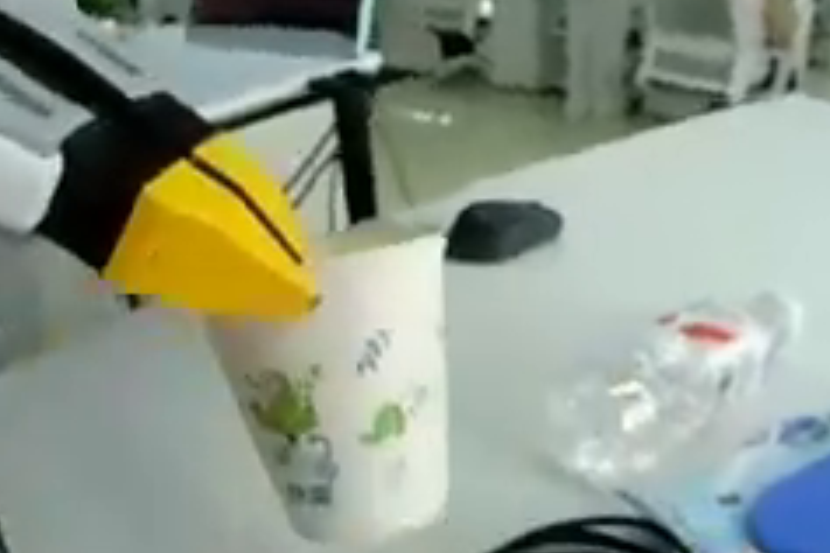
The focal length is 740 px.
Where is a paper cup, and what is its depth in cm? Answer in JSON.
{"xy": [337, 390], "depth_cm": 18.6}
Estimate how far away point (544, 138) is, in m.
3.423
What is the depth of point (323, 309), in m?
0.177
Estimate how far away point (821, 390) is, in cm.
39.5
